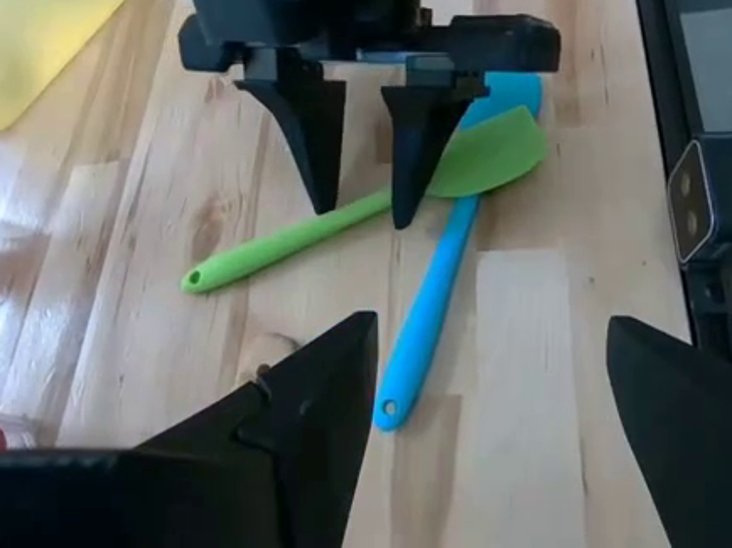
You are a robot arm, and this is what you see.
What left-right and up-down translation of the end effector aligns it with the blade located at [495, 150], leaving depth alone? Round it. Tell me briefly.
Adjust 2 cm right and 1 cm up.
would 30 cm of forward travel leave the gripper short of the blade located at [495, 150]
no
